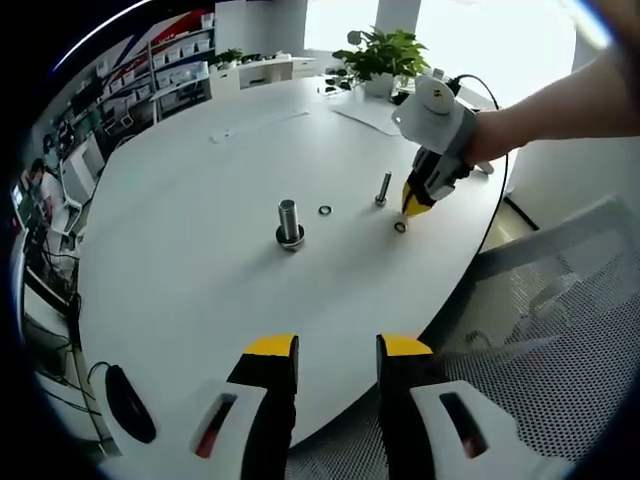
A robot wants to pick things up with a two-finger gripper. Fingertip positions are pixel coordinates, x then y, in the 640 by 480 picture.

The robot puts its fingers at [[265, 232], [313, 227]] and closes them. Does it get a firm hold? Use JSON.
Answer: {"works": true}

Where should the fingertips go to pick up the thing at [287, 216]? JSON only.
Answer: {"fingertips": [[272, 226], [306, 222]]}

